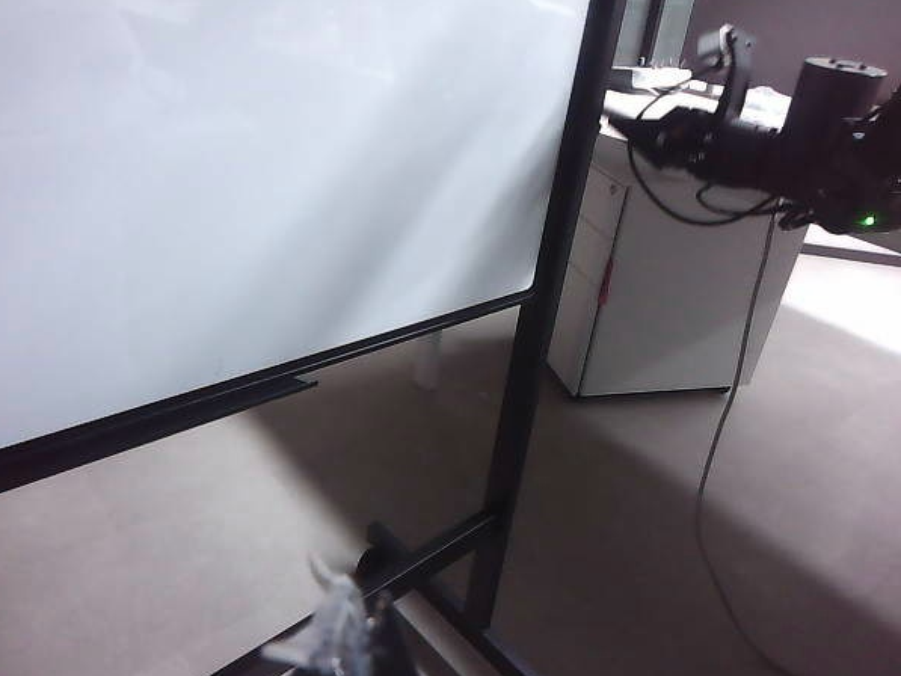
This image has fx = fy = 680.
Is the whiteboard at (209, 181) left or right of the gripper, and by how much (millimeters)? Left 138 mm.
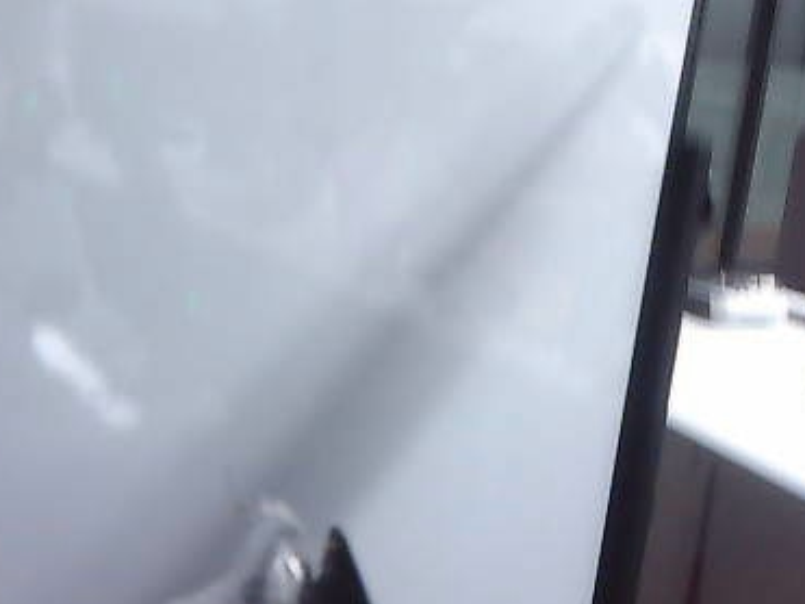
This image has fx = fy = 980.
Is the whiteboard at (189, 55) left or right of the gripper, and by how much (millimeters)? Left 94 mm.
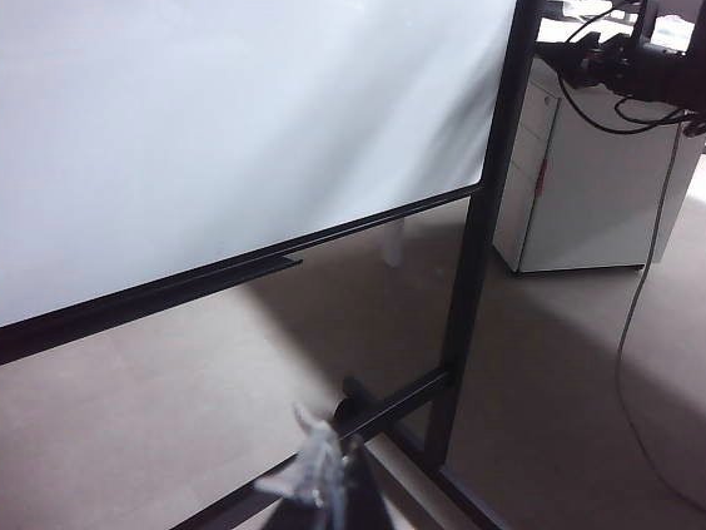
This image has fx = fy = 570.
Is the whiteboard at (207, 97) left or right of the gripper, and by how much (millimeters)? Left 140 mm.
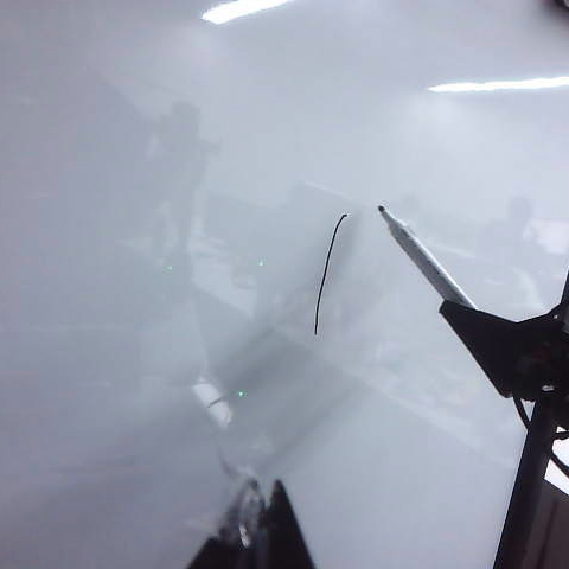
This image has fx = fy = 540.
Is the pen at (440, 279) left or right of the gripper, and by how much (millimeters)? Right 101 mm.
